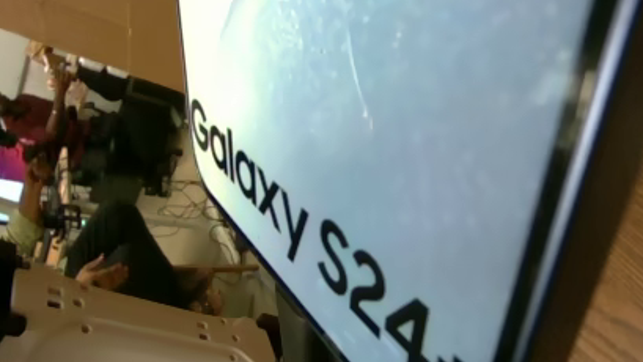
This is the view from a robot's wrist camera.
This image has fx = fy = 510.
The surface at (113, 227) — depth? A rough figure will do. Along the camera's viewing axis, the surface at (113, 227) is 2095 mm out.
For this image, determine the depth of the surface at (98, 8). A rough figure will do. The camera's distance to the surface at (98, 8) comes out to 715 mm.
Range to the surface at (153, 329)? A rough figure will do. Along the camera's viewing axis, the surface at (153, 329) is 344 mm out.
How far do you reckon the surface at (180, 224) is from the surface at (279, 188)? A rough figure will do. The vector from the surface at (180, 224) to the surface at (279, 188) has a length of 3226 mm.
From where this photo was taken, how far away is the surface at (109, 14)? A rough figure will do. The range from the camera to the surface at (109, 14) is 725 mm.
quick q: the surface at (400, 153) farther from cam than the surface at (180, 224)? Nope.
